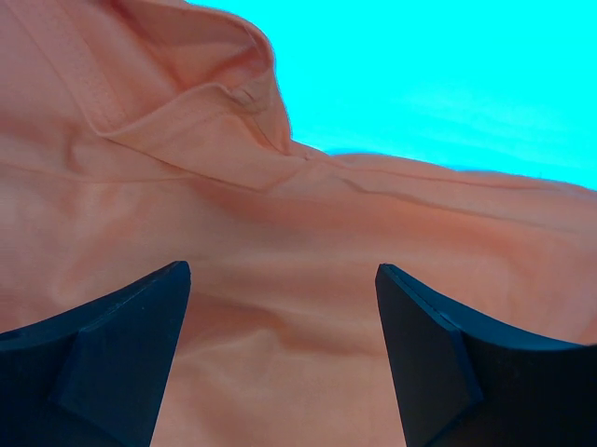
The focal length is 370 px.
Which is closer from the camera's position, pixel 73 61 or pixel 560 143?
pixel 73 61

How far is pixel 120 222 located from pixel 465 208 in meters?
0.21

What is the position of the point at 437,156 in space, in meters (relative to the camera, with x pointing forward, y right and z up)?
(0.226, 0.089, 0.045)

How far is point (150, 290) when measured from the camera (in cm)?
11.1

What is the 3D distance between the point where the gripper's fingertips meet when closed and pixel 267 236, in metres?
0.06

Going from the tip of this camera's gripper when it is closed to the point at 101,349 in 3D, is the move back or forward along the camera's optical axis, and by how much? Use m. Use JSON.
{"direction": "back", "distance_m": 0.066}

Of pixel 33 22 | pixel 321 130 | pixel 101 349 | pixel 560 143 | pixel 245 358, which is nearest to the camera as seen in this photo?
pixel 101 349

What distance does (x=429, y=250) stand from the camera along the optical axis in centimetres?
24.1

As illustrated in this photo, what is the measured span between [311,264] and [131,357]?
0.13 meters

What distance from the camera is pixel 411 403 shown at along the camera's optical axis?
105mm

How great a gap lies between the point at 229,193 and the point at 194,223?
0.03 metres

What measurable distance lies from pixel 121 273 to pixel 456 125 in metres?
0.21

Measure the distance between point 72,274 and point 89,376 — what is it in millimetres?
123

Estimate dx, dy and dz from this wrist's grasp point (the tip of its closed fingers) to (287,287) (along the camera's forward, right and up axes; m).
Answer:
(0.069, 0.001, -0.018)

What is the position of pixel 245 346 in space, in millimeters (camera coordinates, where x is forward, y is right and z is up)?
(219, -30, -71)

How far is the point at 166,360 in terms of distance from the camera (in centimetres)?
12.5

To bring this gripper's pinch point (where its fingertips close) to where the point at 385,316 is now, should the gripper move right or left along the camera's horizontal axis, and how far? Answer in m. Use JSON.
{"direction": "right", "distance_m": 0.039}

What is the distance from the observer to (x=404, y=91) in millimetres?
209

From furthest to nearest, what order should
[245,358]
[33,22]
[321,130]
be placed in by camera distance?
[245,358], [321,130], [33,22]

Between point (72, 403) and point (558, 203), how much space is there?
31.1cm

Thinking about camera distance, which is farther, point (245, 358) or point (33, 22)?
point (245, 358)

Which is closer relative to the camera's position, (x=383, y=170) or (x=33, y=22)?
(x=33, y=22)

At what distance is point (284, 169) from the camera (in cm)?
18.5

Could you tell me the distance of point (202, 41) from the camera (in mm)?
156

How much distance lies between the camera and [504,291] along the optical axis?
0.27 m

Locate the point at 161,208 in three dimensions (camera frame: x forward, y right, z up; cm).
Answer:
(18.6, -6.8, 1.1)

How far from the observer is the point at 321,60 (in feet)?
0.63
